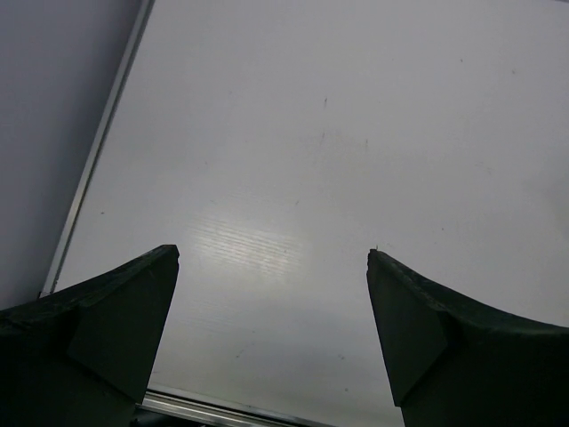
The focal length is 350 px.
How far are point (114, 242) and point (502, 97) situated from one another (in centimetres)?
60.9

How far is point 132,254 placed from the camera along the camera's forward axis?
0.473m

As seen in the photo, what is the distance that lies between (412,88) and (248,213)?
0.312 metres

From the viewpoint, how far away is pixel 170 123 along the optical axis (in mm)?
511

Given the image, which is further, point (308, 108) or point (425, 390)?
point (308, 108)

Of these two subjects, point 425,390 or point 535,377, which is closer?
point 535,377

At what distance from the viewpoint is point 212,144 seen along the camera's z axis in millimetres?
505

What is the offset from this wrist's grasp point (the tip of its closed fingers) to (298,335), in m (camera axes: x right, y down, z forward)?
(0.024, 0.139, 0.307)

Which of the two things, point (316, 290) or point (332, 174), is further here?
point (332, 174)

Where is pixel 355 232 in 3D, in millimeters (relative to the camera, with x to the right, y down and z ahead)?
(98, 22, 483)

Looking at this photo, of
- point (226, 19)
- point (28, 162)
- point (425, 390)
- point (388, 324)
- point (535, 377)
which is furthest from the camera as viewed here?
point (226, 19)

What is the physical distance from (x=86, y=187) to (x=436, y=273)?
1.649 feet

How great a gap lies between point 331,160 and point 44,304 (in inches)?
17.70

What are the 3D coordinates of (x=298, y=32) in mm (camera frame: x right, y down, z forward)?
(22, -289, 545)

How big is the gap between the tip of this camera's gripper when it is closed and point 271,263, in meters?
0.328

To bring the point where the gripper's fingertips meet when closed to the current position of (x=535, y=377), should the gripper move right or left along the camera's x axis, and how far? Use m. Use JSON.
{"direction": "right", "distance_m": 0.045}

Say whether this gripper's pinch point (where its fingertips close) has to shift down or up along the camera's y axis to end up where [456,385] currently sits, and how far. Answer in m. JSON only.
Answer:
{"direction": "down", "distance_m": 0.018}

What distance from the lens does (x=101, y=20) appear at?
1.729 feet

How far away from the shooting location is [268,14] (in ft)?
1.805

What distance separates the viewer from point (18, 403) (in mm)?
65

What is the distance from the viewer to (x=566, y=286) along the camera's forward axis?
47.4 cm

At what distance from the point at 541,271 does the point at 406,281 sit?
1.623ft

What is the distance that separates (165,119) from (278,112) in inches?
6.55

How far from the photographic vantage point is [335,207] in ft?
1.606

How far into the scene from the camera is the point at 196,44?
21.15 inches

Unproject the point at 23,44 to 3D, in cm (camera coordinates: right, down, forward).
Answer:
(-30.4, -20.0, 40.3)

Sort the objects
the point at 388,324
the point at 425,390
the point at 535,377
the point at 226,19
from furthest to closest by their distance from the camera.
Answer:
the point at 226,19 → the point at 388,324 → the point at 425,390 → the point at 535,377
